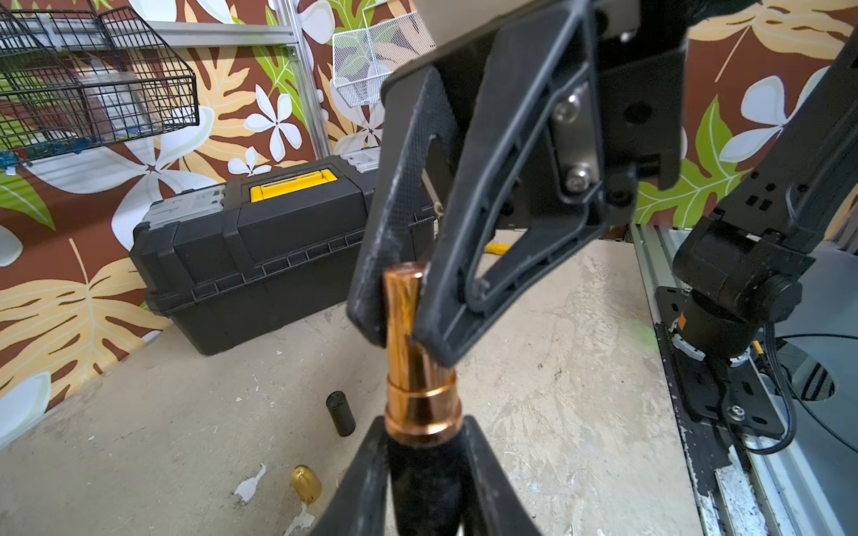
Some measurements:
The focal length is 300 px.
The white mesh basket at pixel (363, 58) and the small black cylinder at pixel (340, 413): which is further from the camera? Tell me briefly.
That's the white mesh basket.
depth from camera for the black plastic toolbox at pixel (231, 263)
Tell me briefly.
Roughly 0.393 metres.
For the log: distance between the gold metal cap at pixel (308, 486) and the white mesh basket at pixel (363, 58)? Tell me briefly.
Estimated: 0.677 metres.
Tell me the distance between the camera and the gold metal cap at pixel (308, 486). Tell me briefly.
Roughly 0.268 metres from the viewpoint.
